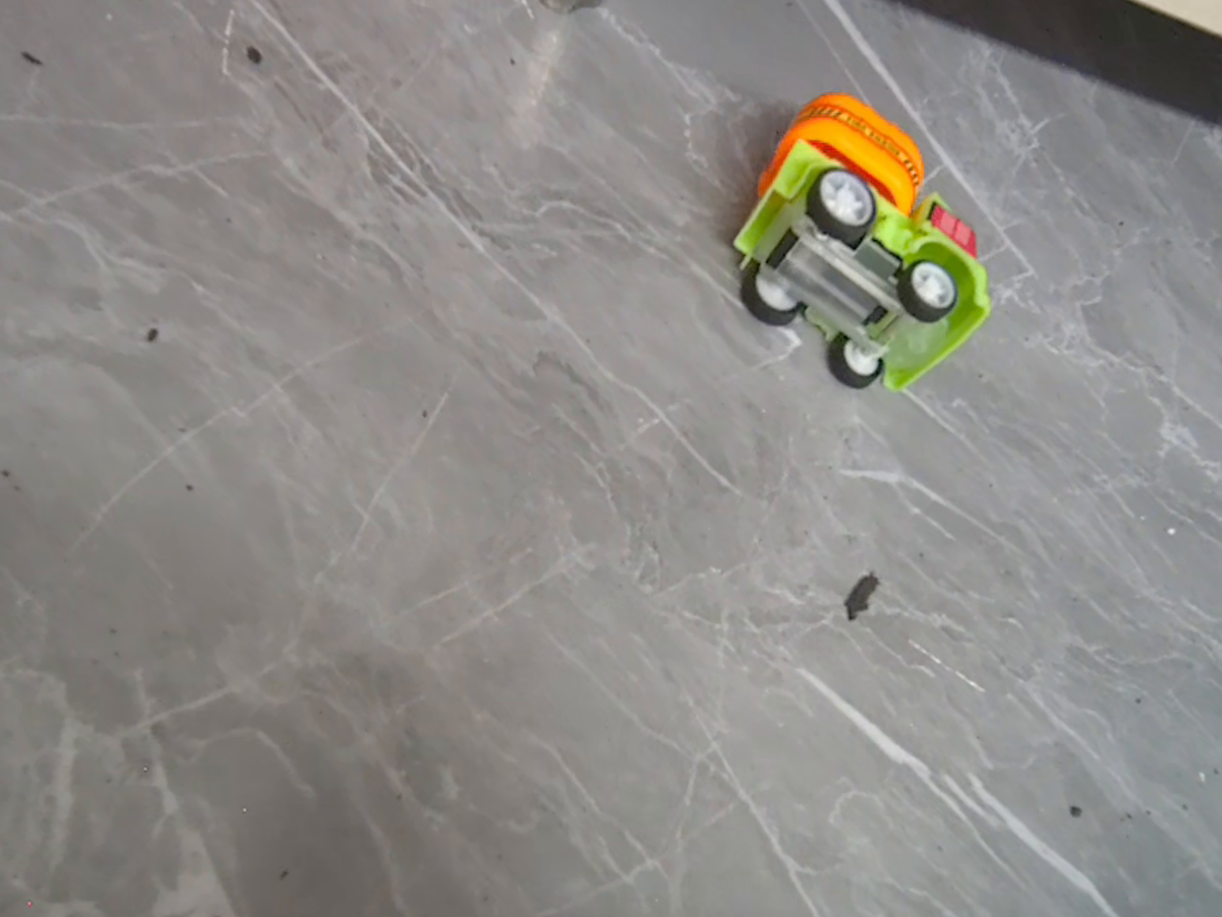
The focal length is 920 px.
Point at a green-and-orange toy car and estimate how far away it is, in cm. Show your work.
Position in the image: (856, 250)
Edges: (764, 175), (972, 331)
Apparent size = √((972 − 764)² + (331 − 175)²) = 260 px
Actual size ≈ 4.9 cm
Depth = focal length × actual size ÷ apparent size = 920 × 4.9 ÷ 260 = 17.3 cm
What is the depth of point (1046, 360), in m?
0.214
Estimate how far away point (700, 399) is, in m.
0.185
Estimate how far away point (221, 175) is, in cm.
16.7
